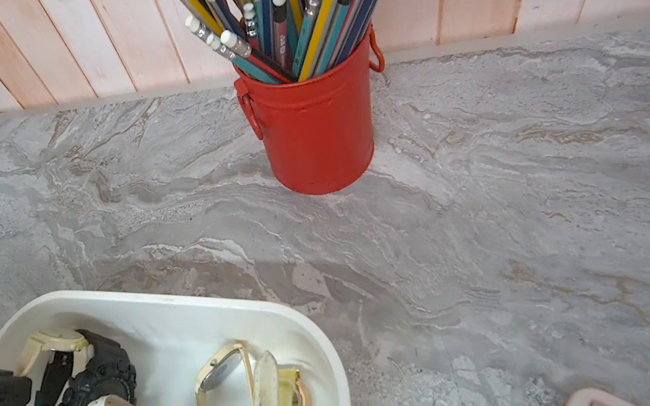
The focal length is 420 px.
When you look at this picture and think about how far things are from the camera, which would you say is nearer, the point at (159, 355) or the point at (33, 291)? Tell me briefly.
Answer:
Pretty sure it's the point at (159, 355).
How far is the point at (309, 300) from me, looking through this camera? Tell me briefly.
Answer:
Close to 31.2 cm.
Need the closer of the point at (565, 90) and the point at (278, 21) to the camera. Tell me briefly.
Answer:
Going with the point at (278, 21).
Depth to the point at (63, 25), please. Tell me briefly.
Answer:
Close to 44.2 cm.
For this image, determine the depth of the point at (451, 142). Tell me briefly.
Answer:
37.3 cm.
